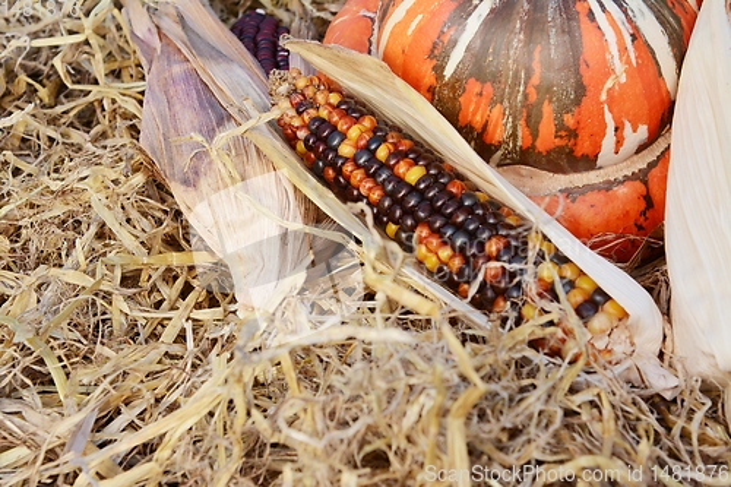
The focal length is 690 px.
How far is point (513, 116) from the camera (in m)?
0.236
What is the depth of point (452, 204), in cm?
23.0
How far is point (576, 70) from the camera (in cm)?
22.6
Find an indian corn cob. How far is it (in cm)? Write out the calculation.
Pixel: (439, 212)
Opposite edges: (284, 98), (608, 350)
Size in pixels = √((608 − 284)² + (350 − 98)²) = 410 px
Physical size ≈ 13.9 cm
Depth = focal length × physical size / size in pixels = 690 × 13.9 / 410 = 23.4 cm
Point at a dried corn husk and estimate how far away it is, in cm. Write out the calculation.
Pixel: (493, 185)
Opposite edges: (291, 41), (674, 378)
Size in pixels = √((674 − 291)² + (378 − 41)²) = 510 px
Physical size ≈ 17.7 cm
Depth = focal length × physical size / size in pixels = 690 × 17.7 / 510 = 23.9 cm
